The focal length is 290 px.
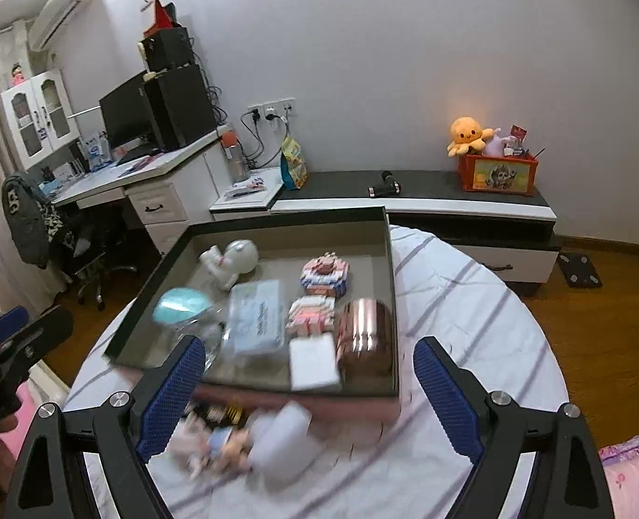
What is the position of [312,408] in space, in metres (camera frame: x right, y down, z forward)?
(-0.004, 0.108, 0.190)

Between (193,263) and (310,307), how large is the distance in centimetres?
22.1

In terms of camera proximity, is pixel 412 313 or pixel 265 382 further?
pixel 412 313

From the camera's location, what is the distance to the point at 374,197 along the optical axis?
3.595 feet

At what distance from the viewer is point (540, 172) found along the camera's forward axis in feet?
3.466

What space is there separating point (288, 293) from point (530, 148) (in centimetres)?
135.2

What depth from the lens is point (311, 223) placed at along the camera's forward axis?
14.42 inches

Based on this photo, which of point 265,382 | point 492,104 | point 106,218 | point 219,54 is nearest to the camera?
point 265,382

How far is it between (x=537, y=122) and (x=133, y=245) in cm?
277.5

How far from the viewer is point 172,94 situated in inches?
38.34

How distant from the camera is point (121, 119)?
123.7cm

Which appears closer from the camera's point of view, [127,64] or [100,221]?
[127,64]

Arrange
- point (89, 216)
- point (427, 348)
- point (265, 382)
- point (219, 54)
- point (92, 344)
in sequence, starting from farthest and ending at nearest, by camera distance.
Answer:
point (89, 216)
point (92, 344)
point (219, 54)
point (265, 382)
point (427, 348)

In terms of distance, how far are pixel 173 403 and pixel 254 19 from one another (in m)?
1.446

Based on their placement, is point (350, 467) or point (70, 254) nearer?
point (350, 467)

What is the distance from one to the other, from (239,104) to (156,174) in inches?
22.85

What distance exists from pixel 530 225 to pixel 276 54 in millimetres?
1293

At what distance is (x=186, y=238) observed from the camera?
0.384m

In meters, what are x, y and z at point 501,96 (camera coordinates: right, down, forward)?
(0.794, -0.706, 0.920)

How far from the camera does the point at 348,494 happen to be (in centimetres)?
15.8

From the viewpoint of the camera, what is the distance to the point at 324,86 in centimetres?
112.0

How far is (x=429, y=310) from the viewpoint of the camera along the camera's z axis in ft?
0.908

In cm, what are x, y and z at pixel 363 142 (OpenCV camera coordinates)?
(20.7, -54.1, 124.8)
